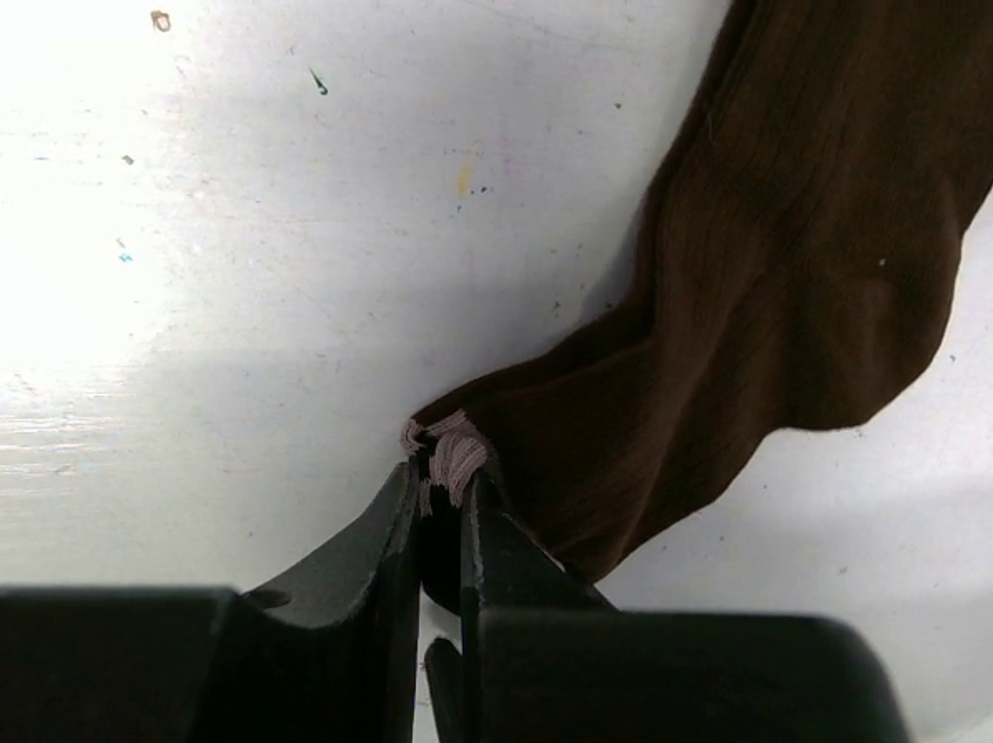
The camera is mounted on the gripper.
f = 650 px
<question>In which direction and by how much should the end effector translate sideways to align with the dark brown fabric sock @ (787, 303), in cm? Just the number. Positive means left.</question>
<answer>-8.3</answer>
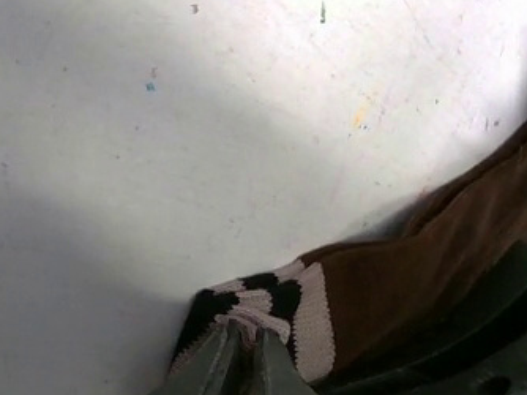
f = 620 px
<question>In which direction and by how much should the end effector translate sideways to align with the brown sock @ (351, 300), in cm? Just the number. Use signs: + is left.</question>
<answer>-3.0</answer>
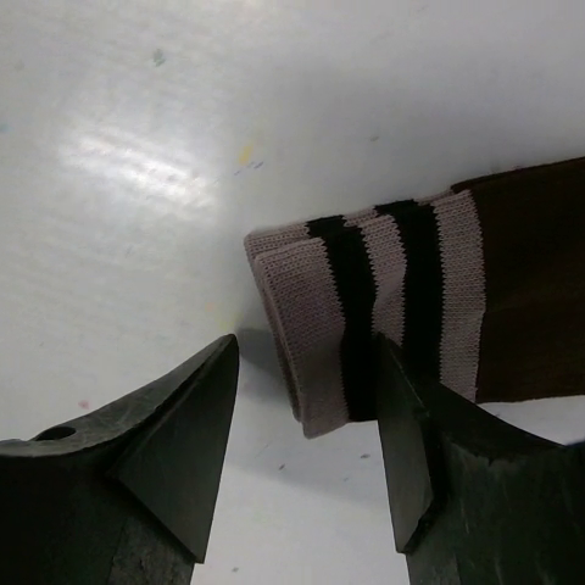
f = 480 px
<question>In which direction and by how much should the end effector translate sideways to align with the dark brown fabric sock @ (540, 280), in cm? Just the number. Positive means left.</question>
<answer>-7.0</answer>
